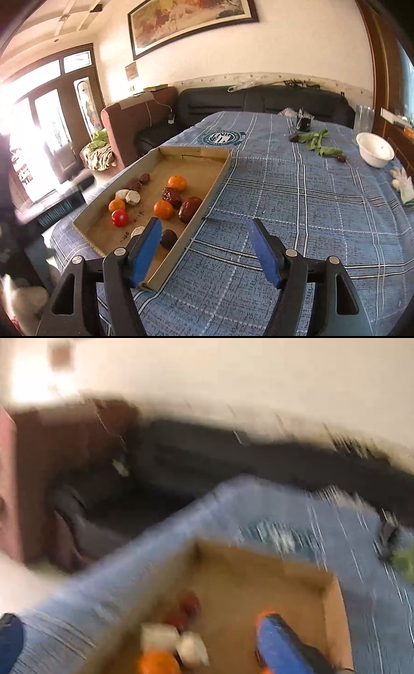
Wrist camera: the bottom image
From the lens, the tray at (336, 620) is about 0.9 ft away.
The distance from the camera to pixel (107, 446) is 5.4 ft.
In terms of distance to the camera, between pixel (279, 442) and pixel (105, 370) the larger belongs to pixel (105, 370).
